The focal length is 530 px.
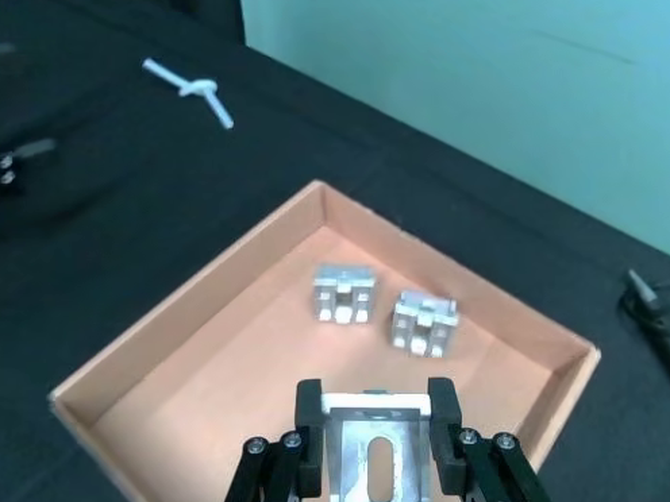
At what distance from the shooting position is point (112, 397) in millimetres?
300

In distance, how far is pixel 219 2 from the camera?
796mm

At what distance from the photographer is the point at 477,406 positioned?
303 millimetres

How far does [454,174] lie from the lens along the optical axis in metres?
0.417

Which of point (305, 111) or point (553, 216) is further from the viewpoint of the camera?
point (305, 111)

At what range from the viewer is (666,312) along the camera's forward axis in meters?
0.317

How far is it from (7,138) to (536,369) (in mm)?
452

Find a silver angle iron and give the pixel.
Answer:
[373,458]

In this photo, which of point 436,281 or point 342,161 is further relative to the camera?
point 342,161

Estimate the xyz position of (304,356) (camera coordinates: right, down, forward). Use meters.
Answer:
(-0.018, 0.063, 0.322)

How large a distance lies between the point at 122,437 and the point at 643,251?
0.356 metres

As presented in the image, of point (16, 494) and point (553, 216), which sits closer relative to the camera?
point (16, 494)

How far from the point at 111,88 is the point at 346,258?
0.968ft

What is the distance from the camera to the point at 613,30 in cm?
57.3

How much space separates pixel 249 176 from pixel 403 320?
184 mm

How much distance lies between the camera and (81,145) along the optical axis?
0.442 m

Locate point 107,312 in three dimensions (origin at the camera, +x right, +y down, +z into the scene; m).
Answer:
(-0.147, 0.039, 0.344)

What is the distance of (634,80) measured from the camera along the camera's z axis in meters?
0.595
